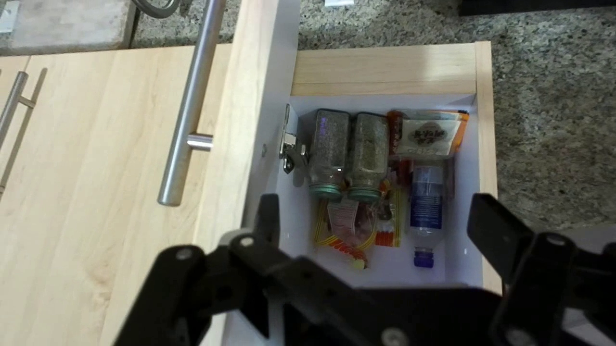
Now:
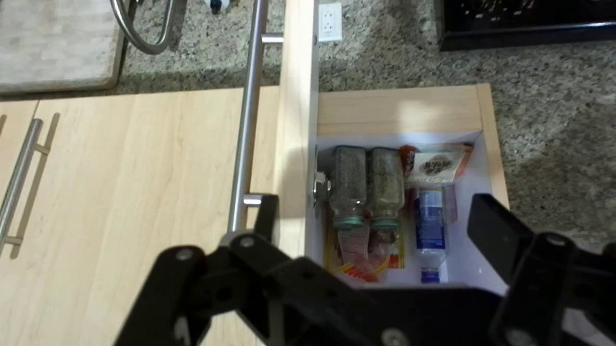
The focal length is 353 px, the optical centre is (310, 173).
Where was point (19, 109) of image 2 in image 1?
[14, 63]
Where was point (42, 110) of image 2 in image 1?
[32, 64]
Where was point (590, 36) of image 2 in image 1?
out of view
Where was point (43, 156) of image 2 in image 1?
[28, 109]
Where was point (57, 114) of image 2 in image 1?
[45, 69]
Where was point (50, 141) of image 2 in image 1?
[36, 95]
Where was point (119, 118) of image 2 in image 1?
[100, 73]
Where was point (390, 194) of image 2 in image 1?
[371, 163]
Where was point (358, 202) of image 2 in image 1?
[339, 169]
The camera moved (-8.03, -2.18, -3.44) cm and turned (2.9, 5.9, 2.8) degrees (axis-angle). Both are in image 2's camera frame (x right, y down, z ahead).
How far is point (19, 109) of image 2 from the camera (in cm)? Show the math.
Same point in image 1: (14, 63)
Lens distortion: small
With the camera's turn undone = (14, 63) rotated by (-2.9, -5.9, -2.8) degrees = (-54, 89)
Disparity in x = -54 - 19 = -73 px
Pixels from centre = -54 - 310 = -364 px
Depth = (focal length * move right - pixels from centre * move ahead) / disparity = (353 * (-8.03) - (-364) * (-3.44)) / (-73) = (-2834.59 - 1252.16) / (-73) = -4086.75 / (-73) = 56.0 cm
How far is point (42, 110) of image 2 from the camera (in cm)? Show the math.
Same point in image 1: (32, 64)
Lens distortion: small
With the camera's turn undone = (32, 64) rotated by (-2.9, -5.9, -2.8) degrees = (-33, 90)
Disparity in x = -33 - 42 = -75 px
Pixels from centre = -33 - 310 = -343 px
Depth = (focal length * move right - pixels from centre * move ahead) / disparity = (353 * (-8.03) - (-343) * (-3.44)) / (-75) = (-2834.59 - 1179.92) / (-75) = -4014.51 / (-75) = 53.5 cm
